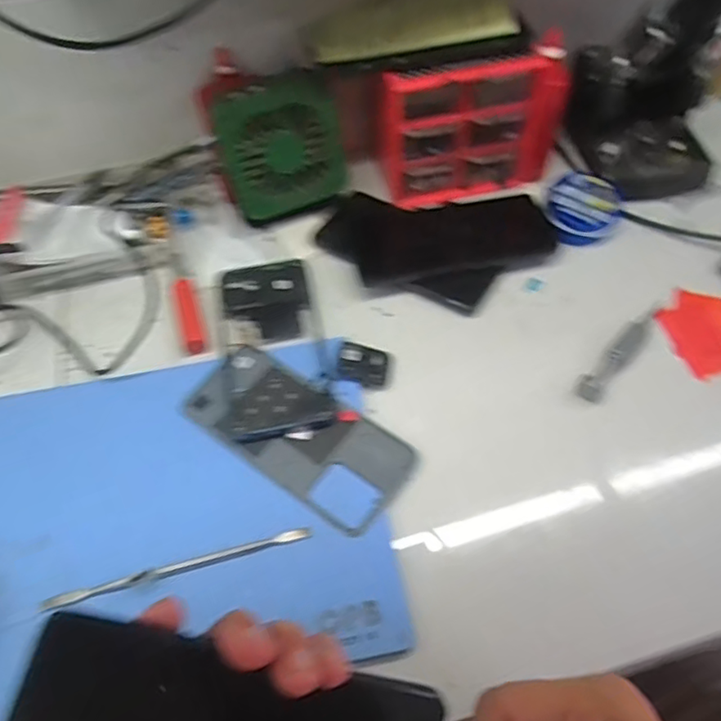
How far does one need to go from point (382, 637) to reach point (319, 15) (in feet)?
1.474

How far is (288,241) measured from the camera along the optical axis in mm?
528

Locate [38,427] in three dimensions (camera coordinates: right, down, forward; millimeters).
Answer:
(-230, 48, 433)

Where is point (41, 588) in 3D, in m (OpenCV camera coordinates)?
(-0.192, 0.137, 0.365)

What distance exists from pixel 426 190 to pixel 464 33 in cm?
13.7

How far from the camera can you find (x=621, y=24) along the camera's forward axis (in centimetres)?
48.5

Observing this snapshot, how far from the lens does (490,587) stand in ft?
2.434

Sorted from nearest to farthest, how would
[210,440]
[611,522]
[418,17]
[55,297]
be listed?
[210,440]
[418,17]
[55,297]
[611,522]

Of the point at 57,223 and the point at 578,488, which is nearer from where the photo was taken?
the point at 57,223

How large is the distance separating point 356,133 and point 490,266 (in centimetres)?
18.8

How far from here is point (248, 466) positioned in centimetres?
40.0

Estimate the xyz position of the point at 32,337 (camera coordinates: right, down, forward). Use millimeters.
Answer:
(-255, -18, 472)

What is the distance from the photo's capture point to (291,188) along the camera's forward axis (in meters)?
0.510

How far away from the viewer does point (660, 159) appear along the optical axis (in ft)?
1.806

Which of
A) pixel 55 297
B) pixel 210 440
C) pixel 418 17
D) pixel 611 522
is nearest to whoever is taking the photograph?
pixel 210 440

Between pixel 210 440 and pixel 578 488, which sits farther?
pixel 578 488

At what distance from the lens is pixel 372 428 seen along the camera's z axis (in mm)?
415

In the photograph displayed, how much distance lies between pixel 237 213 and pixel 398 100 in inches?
6.95

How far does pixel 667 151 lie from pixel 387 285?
11.87 inches

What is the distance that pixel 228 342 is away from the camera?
456 mm

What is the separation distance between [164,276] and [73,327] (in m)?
0.083

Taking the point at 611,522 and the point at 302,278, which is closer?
the point at 302,278

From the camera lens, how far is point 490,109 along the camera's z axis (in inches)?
19.36
